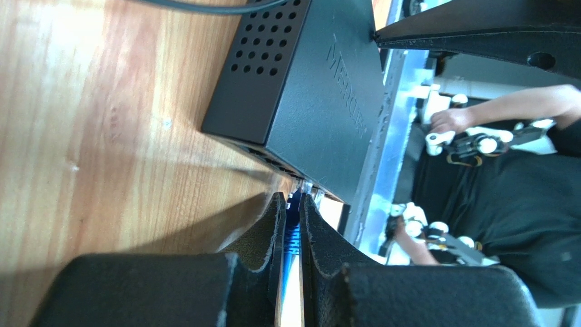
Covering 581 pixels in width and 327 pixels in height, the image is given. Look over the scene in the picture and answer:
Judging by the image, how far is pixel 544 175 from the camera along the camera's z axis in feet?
2.67

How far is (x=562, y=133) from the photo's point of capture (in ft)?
2.61

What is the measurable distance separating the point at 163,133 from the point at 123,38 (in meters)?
0.03

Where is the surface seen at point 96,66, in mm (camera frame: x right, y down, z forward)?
(-43, -22, 63)

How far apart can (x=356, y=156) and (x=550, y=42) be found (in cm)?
10.9

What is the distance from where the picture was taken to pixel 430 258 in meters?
0.79

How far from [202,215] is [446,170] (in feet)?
3.19

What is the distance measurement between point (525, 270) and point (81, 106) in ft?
3.68

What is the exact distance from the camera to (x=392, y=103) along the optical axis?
426 mm

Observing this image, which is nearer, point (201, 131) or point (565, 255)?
point (201, 131)

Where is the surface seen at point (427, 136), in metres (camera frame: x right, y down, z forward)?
(0.410, -0.092, 0.904)

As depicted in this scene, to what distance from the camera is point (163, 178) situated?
0.286ft

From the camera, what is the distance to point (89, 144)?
6.6cm

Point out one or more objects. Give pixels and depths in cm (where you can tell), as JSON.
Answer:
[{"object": "blue plug", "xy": [294, 235]}, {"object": "switch", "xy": [307, 88], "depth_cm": 10.4}]

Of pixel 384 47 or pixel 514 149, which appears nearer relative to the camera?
pixel 384 47

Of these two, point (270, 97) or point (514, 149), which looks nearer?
point (270, 97)

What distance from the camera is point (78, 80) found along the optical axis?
0.199 feet

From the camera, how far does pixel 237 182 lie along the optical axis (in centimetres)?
12.3
